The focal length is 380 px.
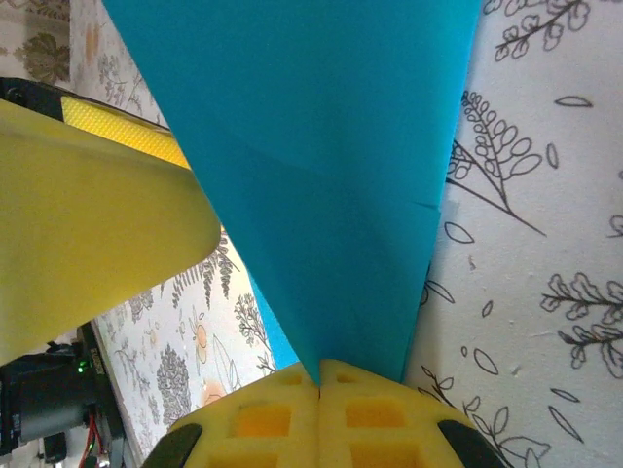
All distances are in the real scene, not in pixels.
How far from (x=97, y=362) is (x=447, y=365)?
40.6 cm

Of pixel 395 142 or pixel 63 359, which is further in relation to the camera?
pixel 63 359

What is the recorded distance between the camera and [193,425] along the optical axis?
0.205ft

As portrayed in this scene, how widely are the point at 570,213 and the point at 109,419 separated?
378mm

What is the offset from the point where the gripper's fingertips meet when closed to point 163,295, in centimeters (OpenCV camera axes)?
(-8.7, 0.0, 12.1)

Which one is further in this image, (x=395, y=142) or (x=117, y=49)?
(x=117, y=49)

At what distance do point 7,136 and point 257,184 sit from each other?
0.115ft

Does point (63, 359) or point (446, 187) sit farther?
point (63, 359)

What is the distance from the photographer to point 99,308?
0.060 metres

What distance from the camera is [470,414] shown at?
0.233ft

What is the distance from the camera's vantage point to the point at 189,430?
6.1 centimetres

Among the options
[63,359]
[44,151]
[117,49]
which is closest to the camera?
[44,151]

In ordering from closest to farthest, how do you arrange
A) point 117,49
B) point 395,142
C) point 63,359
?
point 395,142
point 117,49
point 63,359

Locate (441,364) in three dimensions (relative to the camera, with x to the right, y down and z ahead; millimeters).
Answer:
(25, 26, 76)

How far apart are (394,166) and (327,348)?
1.65 inches

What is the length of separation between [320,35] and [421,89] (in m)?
0.020

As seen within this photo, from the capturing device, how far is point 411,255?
7.7 cm

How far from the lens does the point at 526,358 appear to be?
0.063 metres

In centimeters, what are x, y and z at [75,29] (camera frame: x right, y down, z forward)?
(-27.7, -23.6, 43.6)

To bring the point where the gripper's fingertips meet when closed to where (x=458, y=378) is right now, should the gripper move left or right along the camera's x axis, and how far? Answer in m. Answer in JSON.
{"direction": "right", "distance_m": 0.027}

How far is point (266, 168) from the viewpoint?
0.221ft

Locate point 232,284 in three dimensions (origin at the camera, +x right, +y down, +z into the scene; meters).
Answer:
(-0.032, 0.019, 0.146)

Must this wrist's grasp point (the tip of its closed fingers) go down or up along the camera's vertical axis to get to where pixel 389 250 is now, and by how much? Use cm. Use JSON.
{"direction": "up", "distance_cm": 3.2}

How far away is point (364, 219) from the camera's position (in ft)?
0.252

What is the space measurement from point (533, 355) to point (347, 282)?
36mm

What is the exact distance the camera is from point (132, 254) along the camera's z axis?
6.2cm

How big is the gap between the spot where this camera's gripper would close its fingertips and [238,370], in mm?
63
